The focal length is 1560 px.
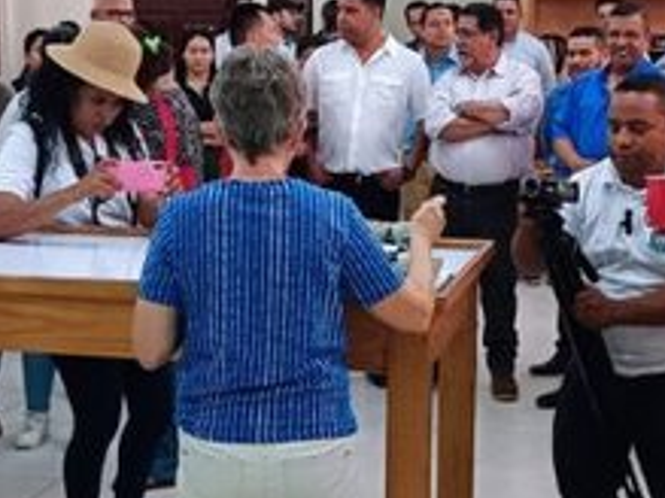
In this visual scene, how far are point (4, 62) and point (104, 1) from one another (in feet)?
18.7

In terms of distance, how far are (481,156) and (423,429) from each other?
2.82 meters

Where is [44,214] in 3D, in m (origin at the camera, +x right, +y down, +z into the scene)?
(-0.59, -0.07, 3.17)

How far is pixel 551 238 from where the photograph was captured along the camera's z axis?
122 inches

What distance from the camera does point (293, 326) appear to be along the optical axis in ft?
7.29

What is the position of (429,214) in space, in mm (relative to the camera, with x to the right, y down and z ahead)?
(154, -56, 2594)

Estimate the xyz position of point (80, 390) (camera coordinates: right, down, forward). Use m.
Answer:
(-0.55, 0.31, 3.36)

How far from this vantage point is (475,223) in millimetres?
5357

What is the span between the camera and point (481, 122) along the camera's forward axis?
526 centimetres

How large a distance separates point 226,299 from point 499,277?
315 centimetres

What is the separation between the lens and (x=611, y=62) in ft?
18.0

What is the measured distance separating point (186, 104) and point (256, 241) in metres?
2.52

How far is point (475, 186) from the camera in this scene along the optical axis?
5.33 metres

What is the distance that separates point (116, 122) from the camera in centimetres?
344

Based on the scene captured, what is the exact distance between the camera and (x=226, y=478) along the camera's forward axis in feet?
7.34

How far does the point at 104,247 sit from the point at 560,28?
806 cm

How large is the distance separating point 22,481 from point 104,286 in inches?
74.4

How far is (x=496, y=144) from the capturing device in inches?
209
